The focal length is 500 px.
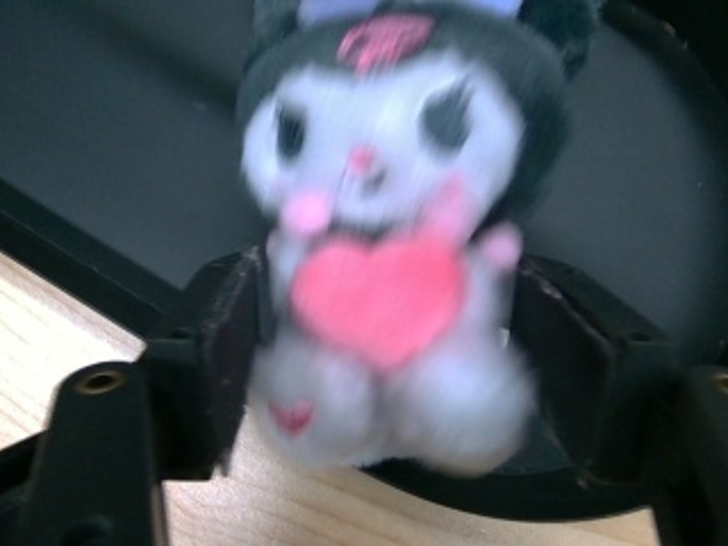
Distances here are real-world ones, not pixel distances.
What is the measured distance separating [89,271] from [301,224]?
0.085 metres

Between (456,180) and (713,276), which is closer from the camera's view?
(456,180)

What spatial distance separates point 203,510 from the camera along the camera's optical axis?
0.137 metres

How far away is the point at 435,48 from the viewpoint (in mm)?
86

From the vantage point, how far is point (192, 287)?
0.269ft

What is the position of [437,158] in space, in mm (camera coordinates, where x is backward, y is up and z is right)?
(-87, 20, 13)

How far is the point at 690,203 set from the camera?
0.150 m

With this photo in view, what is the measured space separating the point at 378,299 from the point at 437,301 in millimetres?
10

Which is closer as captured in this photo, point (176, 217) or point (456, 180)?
point (456, 180)

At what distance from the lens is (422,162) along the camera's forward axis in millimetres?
87

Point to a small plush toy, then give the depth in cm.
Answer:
(381,240), 8.7 cm

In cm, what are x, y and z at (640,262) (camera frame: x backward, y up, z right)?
(-14.8, 0.3, 8.1)

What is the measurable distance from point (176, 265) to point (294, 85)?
0.246 ft

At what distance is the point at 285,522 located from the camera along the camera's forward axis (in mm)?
138

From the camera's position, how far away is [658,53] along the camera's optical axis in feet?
0.502

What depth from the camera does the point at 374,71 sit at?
0.086 meters

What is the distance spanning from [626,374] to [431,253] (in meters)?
0.035

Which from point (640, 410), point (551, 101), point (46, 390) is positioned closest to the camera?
point (640, 410)
